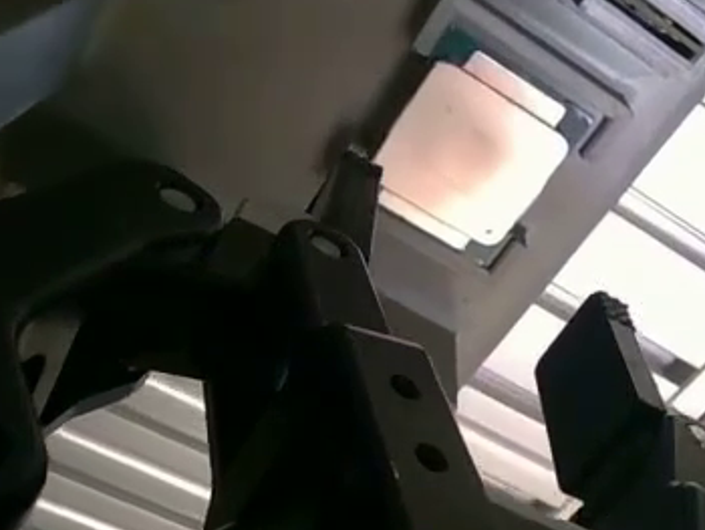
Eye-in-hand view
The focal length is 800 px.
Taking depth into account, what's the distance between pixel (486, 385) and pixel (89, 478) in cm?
It's about 15.4 cm.
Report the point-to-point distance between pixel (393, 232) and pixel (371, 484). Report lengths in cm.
It's about 15.5 cm.
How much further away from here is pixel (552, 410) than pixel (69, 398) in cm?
By about 4.3 cm.
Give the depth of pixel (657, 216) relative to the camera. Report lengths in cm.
23.4 cm, roughly.
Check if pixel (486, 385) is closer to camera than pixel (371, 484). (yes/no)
no
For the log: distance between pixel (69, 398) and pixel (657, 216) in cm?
Looks like 18.8 cm.
